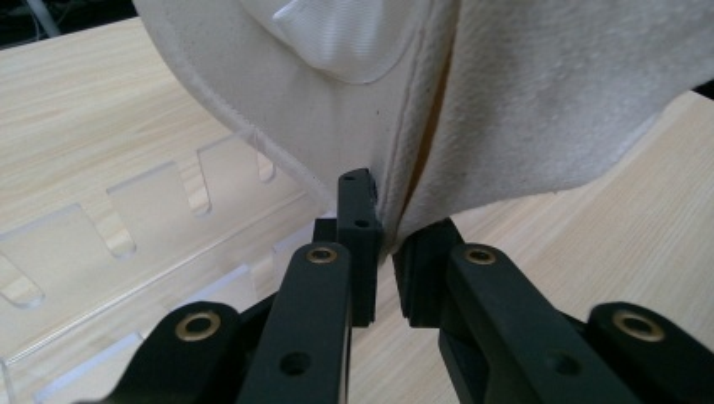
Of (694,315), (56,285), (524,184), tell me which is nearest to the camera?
(524,184)

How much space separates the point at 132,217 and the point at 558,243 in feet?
0.77

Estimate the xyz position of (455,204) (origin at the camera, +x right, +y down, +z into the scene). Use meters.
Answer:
(0.022, 0.000, 0.083)

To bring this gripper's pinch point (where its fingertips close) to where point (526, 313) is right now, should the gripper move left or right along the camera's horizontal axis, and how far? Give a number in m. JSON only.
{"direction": "right", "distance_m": 0.018}

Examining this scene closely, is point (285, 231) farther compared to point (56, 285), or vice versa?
point (285, 231)

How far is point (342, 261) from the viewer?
2.93 inches

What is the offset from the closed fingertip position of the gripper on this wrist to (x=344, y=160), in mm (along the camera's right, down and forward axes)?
(-15, -18, 26)

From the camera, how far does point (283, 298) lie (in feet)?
0.21

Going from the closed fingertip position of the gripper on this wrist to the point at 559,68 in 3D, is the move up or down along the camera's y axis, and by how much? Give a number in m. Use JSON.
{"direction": "up", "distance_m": 0.025}

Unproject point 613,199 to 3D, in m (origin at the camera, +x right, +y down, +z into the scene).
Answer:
(0.177, -0.002, 0.250)

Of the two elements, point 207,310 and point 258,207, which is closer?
point 207,310

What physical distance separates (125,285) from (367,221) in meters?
0.16

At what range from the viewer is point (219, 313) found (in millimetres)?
63

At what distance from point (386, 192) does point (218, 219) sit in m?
0.14

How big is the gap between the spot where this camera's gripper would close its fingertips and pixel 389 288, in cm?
10.0

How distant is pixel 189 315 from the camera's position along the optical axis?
0.204ft

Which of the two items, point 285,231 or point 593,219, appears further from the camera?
point 593,219

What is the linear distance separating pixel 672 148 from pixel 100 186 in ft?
1.37

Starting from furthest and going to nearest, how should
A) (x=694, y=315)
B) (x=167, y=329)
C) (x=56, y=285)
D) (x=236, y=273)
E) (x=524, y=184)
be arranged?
(x=694, y=315) → (x=56, y=285) → (x=236, y=273) → (x=524, y=184) → (x=167, y=329)

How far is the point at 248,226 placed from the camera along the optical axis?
217mm

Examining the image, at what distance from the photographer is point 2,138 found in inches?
9.80

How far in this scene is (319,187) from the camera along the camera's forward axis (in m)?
0.17

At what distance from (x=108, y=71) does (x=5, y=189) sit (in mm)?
128

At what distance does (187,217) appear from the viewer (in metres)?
0.18

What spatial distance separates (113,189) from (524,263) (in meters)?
0.21

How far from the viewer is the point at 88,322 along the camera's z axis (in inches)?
6.97

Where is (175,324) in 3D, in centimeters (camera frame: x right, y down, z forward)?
(-3.0, 2.0, 6.0)
